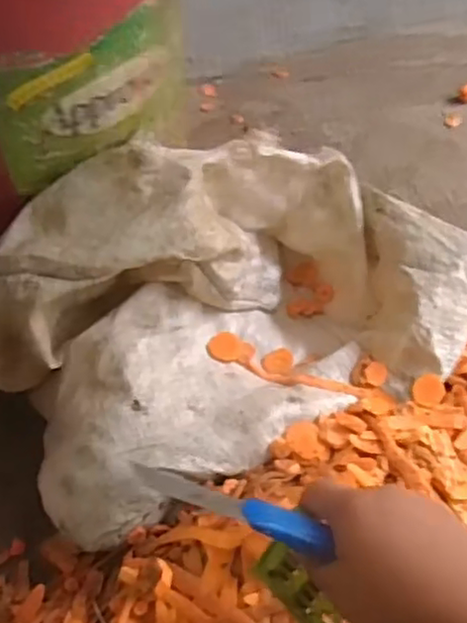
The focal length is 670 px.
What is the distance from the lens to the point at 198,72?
131.6 cm

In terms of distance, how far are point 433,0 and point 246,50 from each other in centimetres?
45.0

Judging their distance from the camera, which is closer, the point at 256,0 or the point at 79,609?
the point at 79,609

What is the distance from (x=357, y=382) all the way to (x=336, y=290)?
163 mm

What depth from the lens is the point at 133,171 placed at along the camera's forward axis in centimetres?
72.7

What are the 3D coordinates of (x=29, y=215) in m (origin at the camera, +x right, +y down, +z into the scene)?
(-0.220, -0.101, 0.752)

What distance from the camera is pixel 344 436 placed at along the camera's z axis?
0.722 m

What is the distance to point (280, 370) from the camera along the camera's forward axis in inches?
31.61

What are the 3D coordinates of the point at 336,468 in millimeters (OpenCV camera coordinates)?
(106, 162, 670)

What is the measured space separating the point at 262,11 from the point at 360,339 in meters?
0.772

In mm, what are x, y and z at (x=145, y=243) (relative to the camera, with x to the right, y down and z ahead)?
(-90, -68, 708)

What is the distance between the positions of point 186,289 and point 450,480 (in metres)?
0.372

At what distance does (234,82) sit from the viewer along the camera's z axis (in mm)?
1344

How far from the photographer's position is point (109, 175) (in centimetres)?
73.3

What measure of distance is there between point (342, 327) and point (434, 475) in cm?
24.4

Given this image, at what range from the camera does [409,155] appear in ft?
4.067

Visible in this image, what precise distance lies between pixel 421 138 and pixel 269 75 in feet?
1.056

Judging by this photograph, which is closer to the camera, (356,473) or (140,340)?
(356,473)

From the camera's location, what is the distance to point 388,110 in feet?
4.343

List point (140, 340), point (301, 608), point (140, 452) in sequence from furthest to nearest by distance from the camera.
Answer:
point (140, 340) > point (140, 452) > point (301, 608)

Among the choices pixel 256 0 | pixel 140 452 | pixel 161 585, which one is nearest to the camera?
pixel 161 585

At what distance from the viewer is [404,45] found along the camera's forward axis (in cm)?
148.1

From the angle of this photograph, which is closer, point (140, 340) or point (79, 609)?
point (79, 609)
